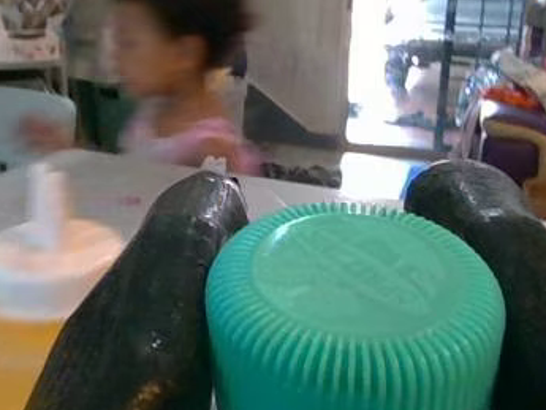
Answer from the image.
- Distance, the spot at (265, 336) to the spot at (45, 200), in inches? Roughly is fine. Number only.
= 5
- How far does the camera sit from the small green-capped bottle near (352, 374), in inches? Roughly is fine. Number only.
= 2
- Quick one: depth of the spot at (209, 81), in inches? Roughly is fine. Number only.
= 36
- Say which is more distant from the camera: the spot at (197, 43) or the spot at (480, 184).
= spot at (197, 43)
- Compute the depth of the spot at (45, 200) in camera coordinates. Use inches. Roughly is fine. Number only.
= 7
- How far is it from the small green-capped bottle near (352, 374) over to the spot at (197, 43), in inches? Roughly is fine. Number only.
= 33
- At what distance from the camera does the spot at (523, 266) appear, in inches? Roughly is fine. Number only.
= 3
